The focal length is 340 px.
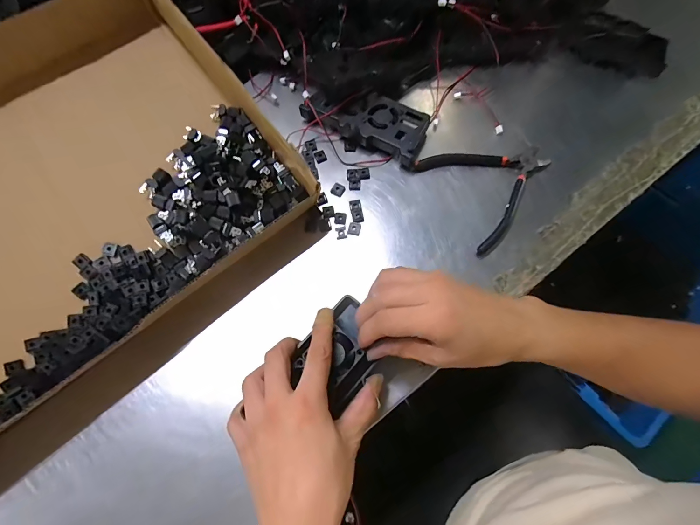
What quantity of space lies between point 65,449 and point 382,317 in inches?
12.76

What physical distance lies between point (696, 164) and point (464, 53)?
35.58 inches

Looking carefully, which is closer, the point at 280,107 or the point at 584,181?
the point at 584,181

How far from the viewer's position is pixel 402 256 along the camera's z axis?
362 mm

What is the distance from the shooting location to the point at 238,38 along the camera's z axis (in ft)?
1.427

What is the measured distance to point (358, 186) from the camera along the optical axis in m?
0.388

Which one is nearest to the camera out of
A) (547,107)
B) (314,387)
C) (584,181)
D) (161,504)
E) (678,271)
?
(314,387)

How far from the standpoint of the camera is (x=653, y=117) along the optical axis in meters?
0.398

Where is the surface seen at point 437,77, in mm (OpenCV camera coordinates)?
(112, -238, 433)

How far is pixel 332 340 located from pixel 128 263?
0.745 ft

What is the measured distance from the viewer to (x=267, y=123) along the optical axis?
341mm

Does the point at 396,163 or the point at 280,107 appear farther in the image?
the point at 280,107

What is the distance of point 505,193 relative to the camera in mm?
372

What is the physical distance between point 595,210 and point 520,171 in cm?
9.0

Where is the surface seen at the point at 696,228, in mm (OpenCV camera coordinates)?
(937, -93, 910)

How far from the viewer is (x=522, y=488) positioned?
353 mm

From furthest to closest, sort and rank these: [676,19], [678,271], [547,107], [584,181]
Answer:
1. [678,271]
2. [676,19]
3. [547,107]
4. [584,181]

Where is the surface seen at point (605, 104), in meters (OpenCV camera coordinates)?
(0.307, -0.191, 0.405)

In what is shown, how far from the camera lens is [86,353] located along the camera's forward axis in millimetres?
319

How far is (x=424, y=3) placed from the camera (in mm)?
418

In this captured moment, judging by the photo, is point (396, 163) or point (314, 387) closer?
point (314, 387)

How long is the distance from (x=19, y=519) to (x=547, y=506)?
18.82 inches

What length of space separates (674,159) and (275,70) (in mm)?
487
